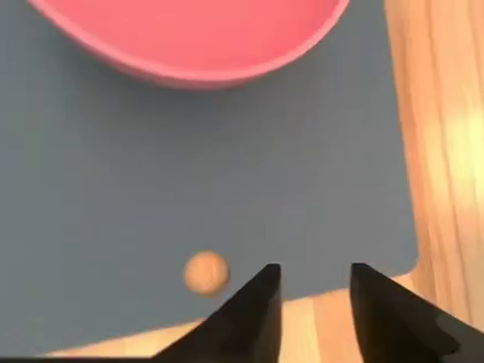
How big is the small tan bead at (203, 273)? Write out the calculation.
Physical size ≈ 2.6 cm
Edge pixels: (183, 273), (230, 273)
Apparent size = 230 - 183 = 47 px
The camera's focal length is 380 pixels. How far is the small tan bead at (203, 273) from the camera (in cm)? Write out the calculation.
Distance = focal length * physical size / apparent size = 380 * 2.6 / 47 = 21.0 cm
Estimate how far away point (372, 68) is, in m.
0.257
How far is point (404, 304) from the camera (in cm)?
7.8
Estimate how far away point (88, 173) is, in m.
0.199
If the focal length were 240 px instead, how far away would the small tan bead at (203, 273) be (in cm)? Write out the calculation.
Distance = focal length * physical size / apparent size = 240 * 2.6 / 47 = 13.3 cm
